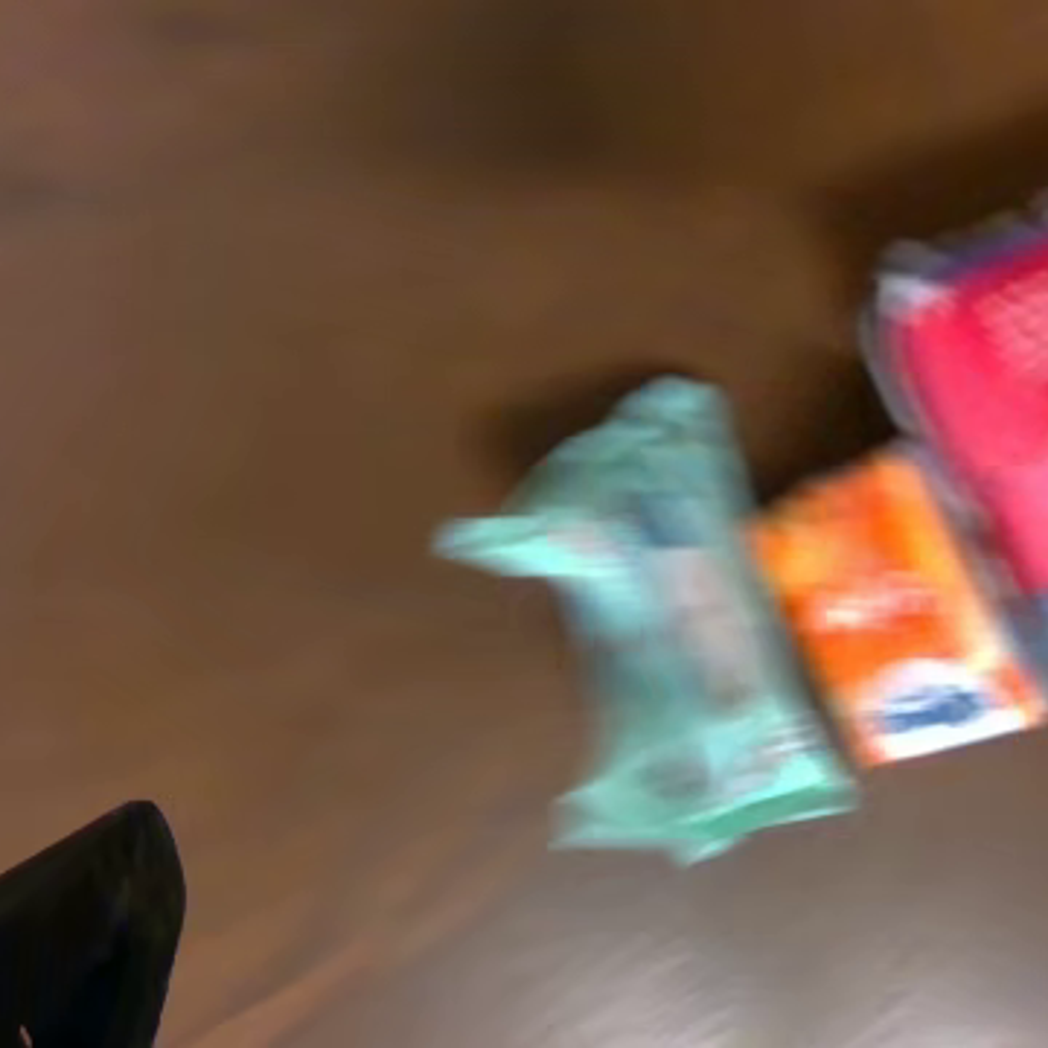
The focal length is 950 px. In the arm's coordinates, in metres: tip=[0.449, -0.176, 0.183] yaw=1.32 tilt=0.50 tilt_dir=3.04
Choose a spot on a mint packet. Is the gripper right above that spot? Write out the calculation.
Mint packet: pixel (618, 525)
Where the gripper would land: (680, 692)
Offset right in the picture ≈ -0.017 m
Offset up in the picture ≈ 0.044 m
Picture right, in the arm's axes = (cos(yaw), sin(yaw)) = (cos(1.32), sin(1.32)) = (0.248, 0.969)
Picture up, in the arm's axes = (-sin(yaw), cos(yaw)) = (-0.969, 0.248)
Move = offset right · picture right + offset up · picture up = -0.017 · (0.248, 0.969) + 0.044 · (-0.969, 0.248) = (-0.047, -0.006) m
New position = tip + move = (0.449, -0.176) + (-0.047, -0.006) = (0.402, -0.182) m
Length of the move = √((-0.047)² + (-0.006)²) = 0.047 m
Lined up (within 0.02 m)? 0.047 ≥ 0.02, so no
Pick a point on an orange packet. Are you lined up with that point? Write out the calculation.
Orange packet: pixel (895, 621)
Where the gripper would land: (680, 692)
Offset right in the picture ≈ 0.056 m
Offset up in the picture ≈ 0.019 m
Picture right, in the arm's axes = (cos(yaw), sin(yaw)) = (cos(1.32), sin(1.32)) = (0.248, 0.969)
Picture up, in the arm's axes = (-sin(yaw), cos(yaw)) = (-0.969, 0.248)
Move = offset right · picture right + offset up · picture up = 0.056 · (0.248, 0.969) + 0.019 · (-0.969, 0.248) = (-0.005, 0.059) m
New position = tip + move = (0.449, -0.176) + (-0.005, 0.059) = (0.444, -0.117) m
Length of the move = √((-0.005)² + 0.059²) = 0.059 m
Lined up (within 0.02 m)? 0.059 ≥ 0.02, so no
